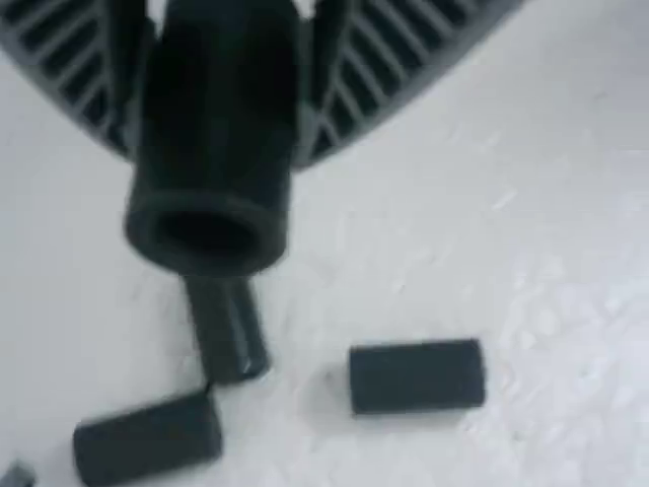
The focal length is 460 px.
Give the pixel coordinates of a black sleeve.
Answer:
(212, 184)

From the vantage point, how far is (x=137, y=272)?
248 millimetres

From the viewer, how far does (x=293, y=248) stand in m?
0.25

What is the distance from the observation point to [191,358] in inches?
10.07
